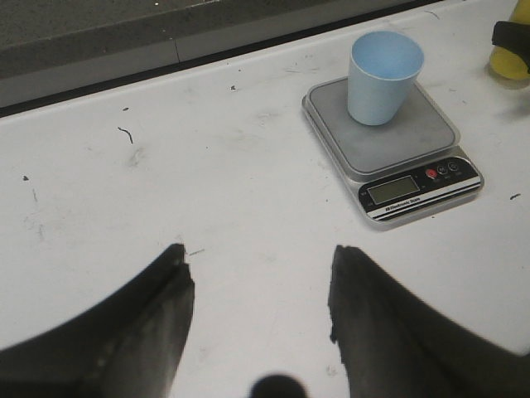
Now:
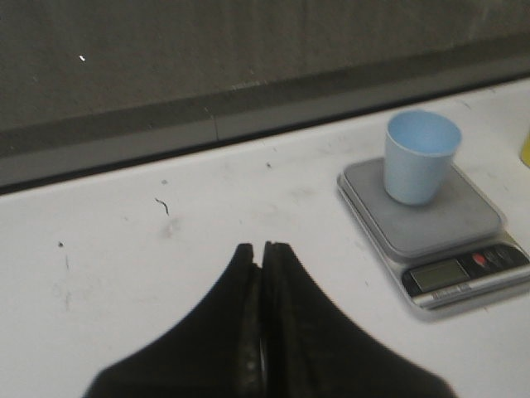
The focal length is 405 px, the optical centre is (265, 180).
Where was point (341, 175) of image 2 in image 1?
[306, 96]
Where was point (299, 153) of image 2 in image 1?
[264, 74]
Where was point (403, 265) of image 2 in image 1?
[361, 183]
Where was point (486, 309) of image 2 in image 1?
[435, 219]
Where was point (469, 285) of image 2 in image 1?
[419, 198]
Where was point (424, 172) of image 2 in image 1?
[383, 92]
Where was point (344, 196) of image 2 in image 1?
[308, 118]
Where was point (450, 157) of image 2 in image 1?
[411, 78]
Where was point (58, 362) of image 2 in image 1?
[39, 288]
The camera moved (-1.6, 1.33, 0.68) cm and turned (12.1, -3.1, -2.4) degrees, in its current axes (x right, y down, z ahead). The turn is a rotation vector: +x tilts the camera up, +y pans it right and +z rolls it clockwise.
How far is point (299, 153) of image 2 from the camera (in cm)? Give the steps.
Same point in image 1: (264, 74)
Lens distortion: small
Corrected for the turn = (264, 74) rotated by (-12.1, 3.1, 2.4) degrees = (288, 162)
Parallax in x = 288 - 299 = -11 px
Pixels from centre = 288 - 265 = 23 px
Depth = (focal length * move right - pixels from centre * move ahead) / parallax = (405 * (-1.6) - 23 * 0.68) / (-11) = (-648 - 15.64) / (-11) = -663.64 / (-11) = 60.3 cm
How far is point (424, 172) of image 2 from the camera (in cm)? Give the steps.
Same point in image 1: (383, 92)
Lens distortion: small
Corrected for the turn = (383, 92) rotated by (-12.1, 3.1, 2.4) degrees = (406, 184)
Parallax in x = 406 - 424 = -18 px
Pixels from centre = 406 - 265 = 141 px
Depth = (focal length * move right - pixels from centre * move ahead) / parallax = (405 * (-1.6) - 141 * 0.68) / (-18) = (-648 - 95.88) / (-18) = -743.88 / (-18) = 41.3 cm
